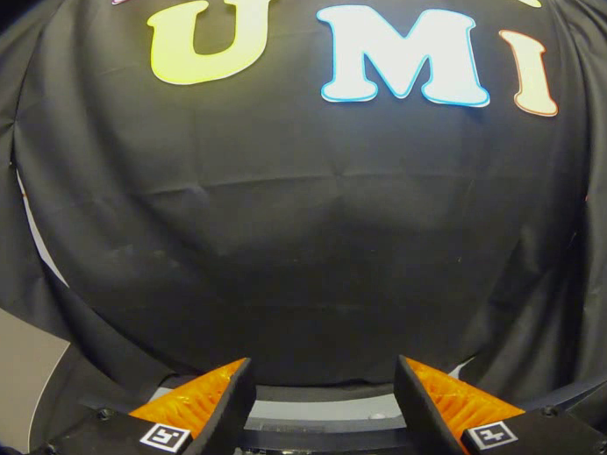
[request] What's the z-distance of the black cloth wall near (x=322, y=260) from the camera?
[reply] It's 0.666 m away.
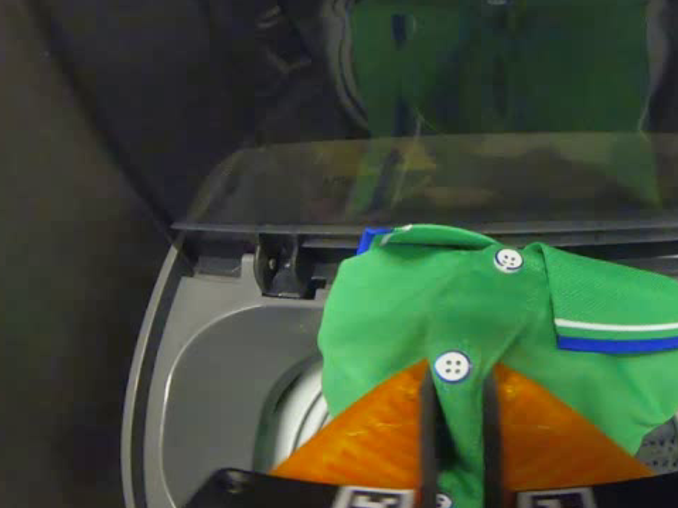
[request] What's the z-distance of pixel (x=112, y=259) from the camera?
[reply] It's 0.224 m away.
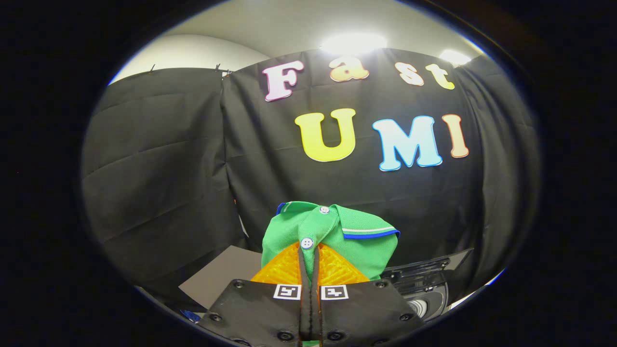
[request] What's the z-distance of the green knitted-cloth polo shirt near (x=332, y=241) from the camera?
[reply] It's 0.129 m away.
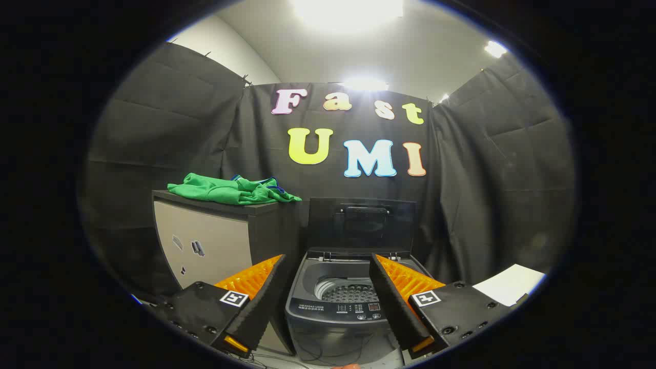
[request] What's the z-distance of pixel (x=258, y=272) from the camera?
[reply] It's 0.103 m away.
